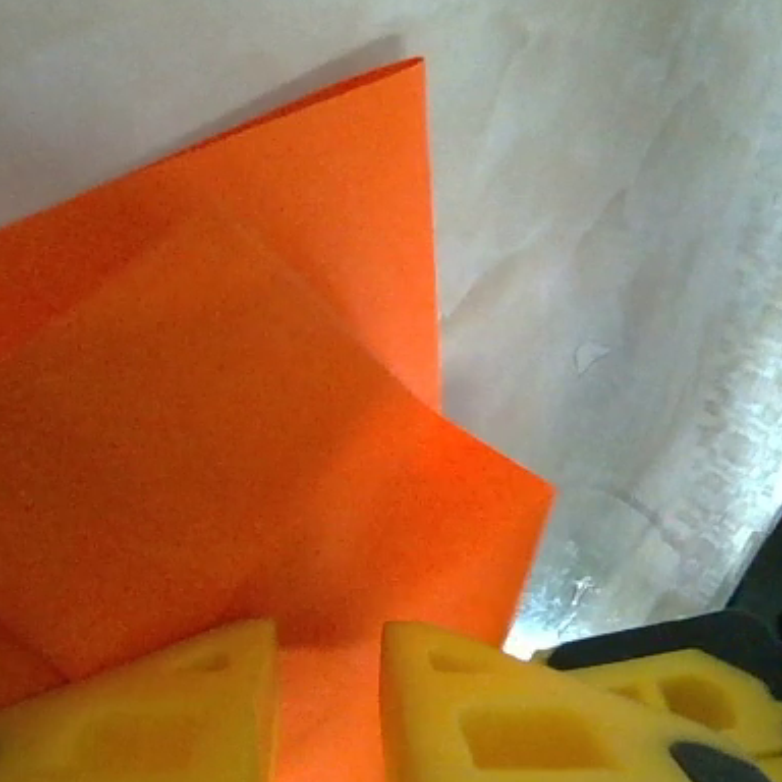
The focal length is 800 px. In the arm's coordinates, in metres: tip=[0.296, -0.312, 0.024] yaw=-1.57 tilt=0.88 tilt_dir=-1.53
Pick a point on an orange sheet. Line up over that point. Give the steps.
Orange sheet: pixel (135, 422)
Going straight down, the gripper lands at: (311, 648)
Gap right in the image ≈ -0.019 m
Gap up in the image ≈ 0.037 m
Image right, in the arm's axes = (cos(yaw), sin(yaw)) = (cos(-1.57), sin(-1.57)) = (0.001, -1.000)
Image up, in the arm's axes = (-sin(yaw), cos(yaw)) = (1.000, 0.001)
Move = gap right × image right + gap up × image up = -0.019 × (0.001, -1.000) + 0.037 × (1.000, 0.001) = (0.037, 0.019) m
Target = tip + move = (0.296, -0.312) + (0.037, 0.019) = (0.333, -0.293) m
Length of the move = √(0.037² + 0.019²) = 0.042 m
Already lined up (within 0.02 m)? 0.042 ≥ 0.02, so no
